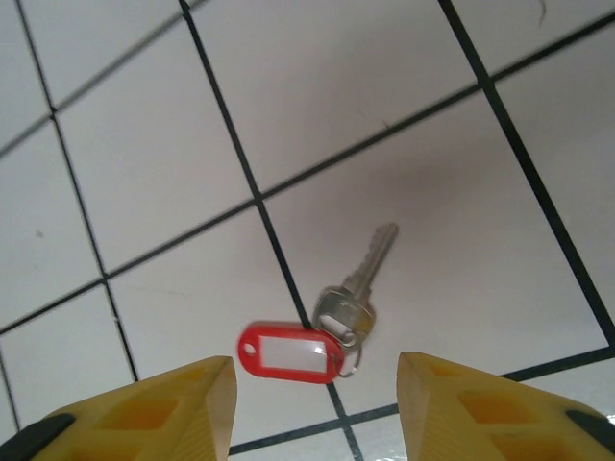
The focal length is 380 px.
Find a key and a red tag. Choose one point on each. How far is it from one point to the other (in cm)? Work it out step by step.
Key: at (344, 312), depth ~ 15.2 cm
Red tag: at (282, 351), depth ~ 16.2 cm
Gap across the image ~ 3.1 cm
Depth gap = 16.2 - 15.2 = 1.0 cm
Straight-line distance = sqrt(gap across the image**2 + depth gap**2) = sqrt(3.1**2 + 1.0**2) = 3.3 cm
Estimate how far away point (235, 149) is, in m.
0.171
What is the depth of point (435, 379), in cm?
7.4
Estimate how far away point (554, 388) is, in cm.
12.7
